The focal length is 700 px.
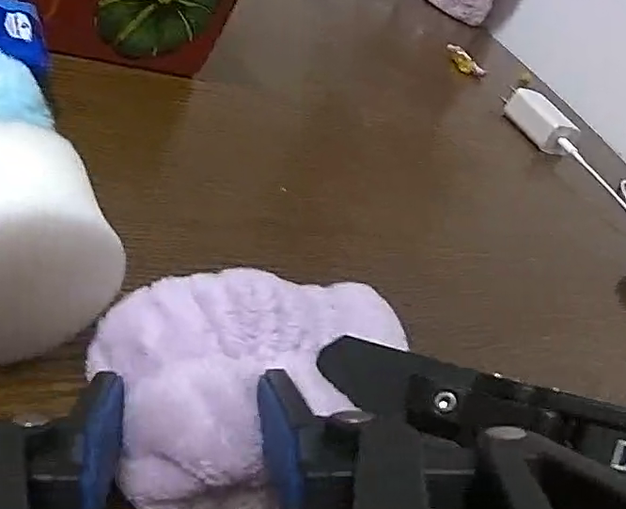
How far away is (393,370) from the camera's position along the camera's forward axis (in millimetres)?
166

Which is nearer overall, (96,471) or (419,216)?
(96,471)

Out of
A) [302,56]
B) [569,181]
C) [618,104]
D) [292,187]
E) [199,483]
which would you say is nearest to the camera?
[199,483]

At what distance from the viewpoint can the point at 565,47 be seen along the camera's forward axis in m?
0.794

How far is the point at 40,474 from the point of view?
9.3 cm

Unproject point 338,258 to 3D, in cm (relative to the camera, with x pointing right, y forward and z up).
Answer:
(1.1, 29.2, -0.2)

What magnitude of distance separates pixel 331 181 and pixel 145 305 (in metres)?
0.185

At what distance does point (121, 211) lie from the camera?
0.242 m

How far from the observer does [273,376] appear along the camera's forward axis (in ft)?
0.456

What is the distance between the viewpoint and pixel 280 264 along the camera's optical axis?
0.878 ft

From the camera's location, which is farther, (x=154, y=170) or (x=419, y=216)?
(x=419, y=216)

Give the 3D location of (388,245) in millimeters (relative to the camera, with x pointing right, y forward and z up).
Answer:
(35, 319, 4)

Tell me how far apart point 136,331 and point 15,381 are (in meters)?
0.041

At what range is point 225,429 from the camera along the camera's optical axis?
0.467 feet

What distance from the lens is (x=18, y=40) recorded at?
24.0cm

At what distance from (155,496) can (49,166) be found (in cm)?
7.8

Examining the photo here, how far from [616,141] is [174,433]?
73.6 centimetres

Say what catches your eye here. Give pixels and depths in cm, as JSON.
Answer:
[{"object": "lilac towel", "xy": [234, 342], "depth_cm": 16.2}, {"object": "table", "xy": [384, 153], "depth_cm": 39.2}]
